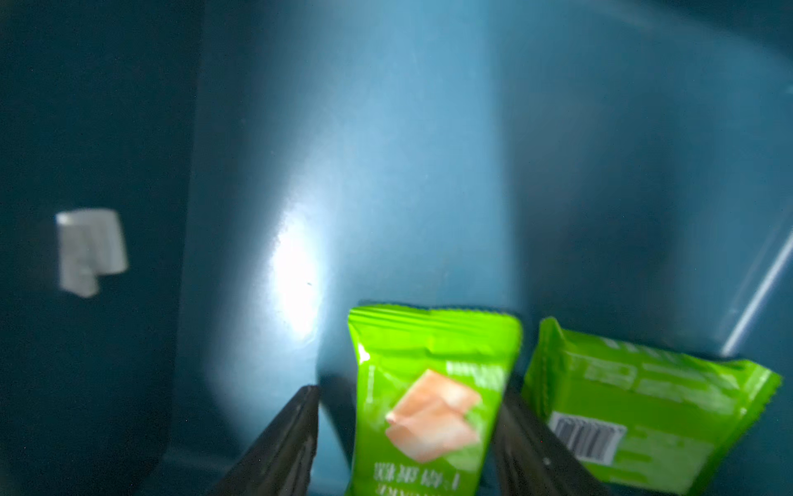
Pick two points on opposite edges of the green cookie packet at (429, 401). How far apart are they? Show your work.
Physical span: about 4.4 cm
Endpoints: (357, 400), (501, 402)
Apparent span = sqrt((501 - 357)^2 + (402 - 400)^2) = 144 px
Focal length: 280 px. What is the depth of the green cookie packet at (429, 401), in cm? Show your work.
Distance from the camera = focal length * physical span / apparent span = 280 * 4.4 / 144 = 8.6 cm
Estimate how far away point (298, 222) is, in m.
0.09
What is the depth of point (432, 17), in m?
0.08
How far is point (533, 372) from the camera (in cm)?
9.6
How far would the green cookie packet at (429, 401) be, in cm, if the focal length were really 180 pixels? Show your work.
Distance from the camera = focal length * physical span / apparent span = 180 * 4.4 / 144 = 5.5 cm
